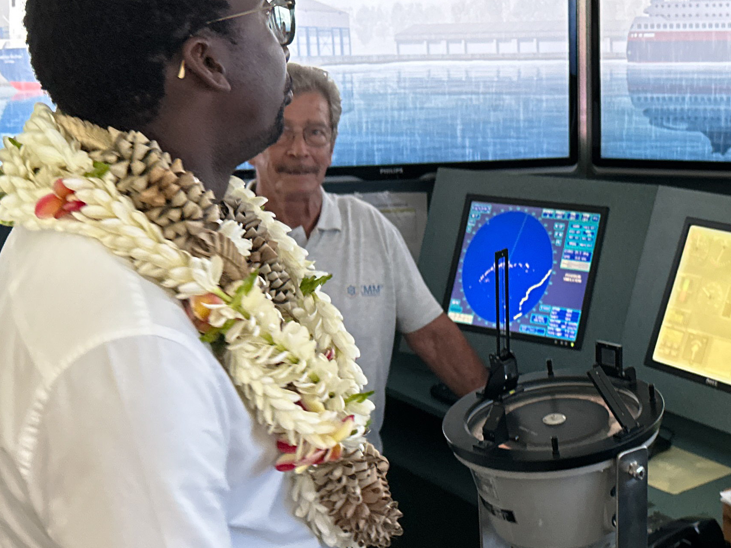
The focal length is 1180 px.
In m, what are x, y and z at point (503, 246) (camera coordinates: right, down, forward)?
(0.34, -0.07, 2.87)

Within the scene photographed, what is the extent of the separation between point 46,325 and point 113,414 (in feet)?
0.34

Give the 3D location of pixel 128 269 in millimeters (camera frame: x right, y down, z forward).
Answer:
(-191, -4, 1008)

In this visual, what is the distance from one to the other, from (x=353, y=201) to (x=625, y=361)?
2.23 ft

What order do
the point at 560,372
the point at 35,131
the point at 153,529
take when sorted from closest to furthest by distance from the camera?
the point at 153,529
the point at 35,131
the point at 560,372

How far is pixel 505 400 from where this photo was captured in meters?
1.30

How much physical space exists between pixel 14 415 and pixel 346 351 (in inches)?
15.1

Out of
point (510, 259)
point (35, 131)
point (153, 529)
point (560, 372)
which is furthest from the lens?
point (510, 259)

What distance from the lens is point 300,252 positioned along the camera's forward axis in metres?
1.35

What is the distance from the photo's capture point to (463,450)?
1.22 meters

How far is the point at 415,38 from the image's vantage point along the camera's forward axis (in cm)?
336

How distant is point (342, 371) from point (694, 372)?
122cm

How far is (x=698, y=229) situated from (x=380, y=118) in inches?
48.7

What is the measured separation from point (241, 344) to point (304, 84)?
1.53 meters

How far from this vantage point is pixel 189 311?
103 cm

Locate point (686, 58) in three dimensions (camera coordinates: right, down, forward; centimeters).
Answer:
(92, -62, 328)

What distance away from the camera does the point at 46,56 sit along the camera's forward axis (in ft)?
3.53

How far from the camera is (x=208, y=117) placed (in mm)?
1098

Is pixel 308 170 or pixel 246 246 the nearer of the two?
pixel 246 246

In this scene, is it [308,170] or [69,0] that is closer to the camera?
[69,0]

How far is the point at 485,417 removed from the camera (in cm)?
128

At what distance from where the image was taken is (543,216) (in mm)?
2812
